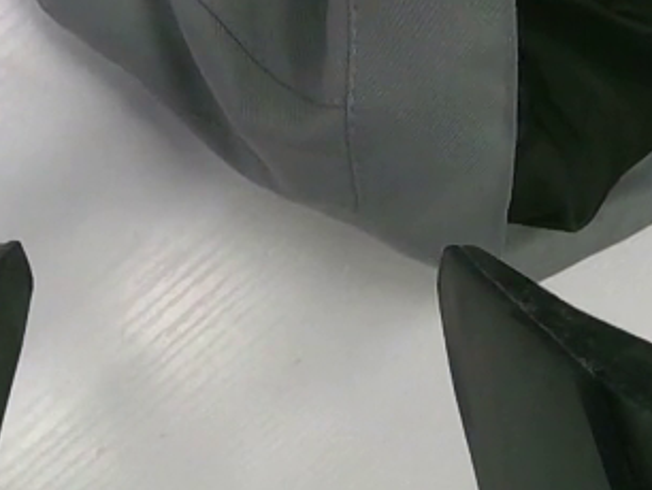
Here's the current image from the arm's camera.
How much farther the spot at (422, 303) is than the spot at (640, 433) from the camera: 22.1 centimetres.
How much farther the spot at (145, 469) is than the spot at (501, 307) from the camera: 16.0 centimetres.
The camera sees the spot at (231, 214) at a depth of 26.6 centimetres.
